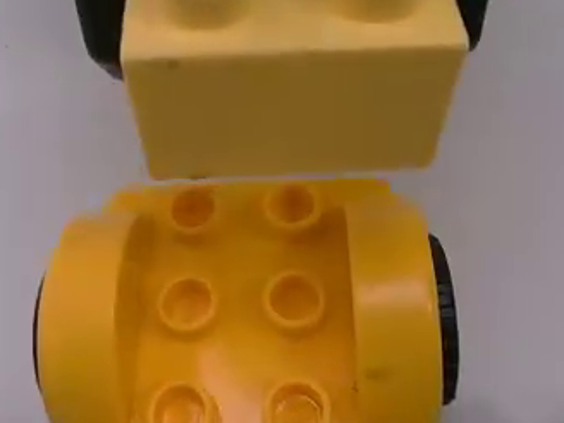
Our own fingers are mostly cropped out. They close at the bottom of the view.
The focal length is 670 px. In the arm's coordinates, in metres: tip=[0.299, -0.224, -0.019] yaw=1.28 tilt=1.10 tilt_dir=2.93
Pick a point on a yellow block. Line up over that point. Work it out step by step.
Yellow block: pixel (288, 105)
Going straight down, the gripper lands at: (271, 415)
Gap right in the image: about 0.009 m
Gap up in the image: about 0.017 m
Image right, in the arm's axes = (cos(yaw), sin(yaw)) = (cos(1.28), sin(1.28)) = (0.287, 0.958)
Image up, in the arm's axes = (-sin(yaw), cos(yaw)) = (-0.958, 0.287)
Move = gap right * image right + gap up * image up = 0.009 * (0.287, 0.958) + 0.017 * (-0.958, 0.287) = (-0.014, 0.014) m
Goal = tip + move = (0.299, -0.224) + (-0.014, 0.014) = (0.285, -0.210) m
Distance to move = sqrt((-0.014)^2 + 0.014^2) = 0.01980 m
Lined up to begin with (within 0.02 m)? 0.01980 < 0.02, so yes
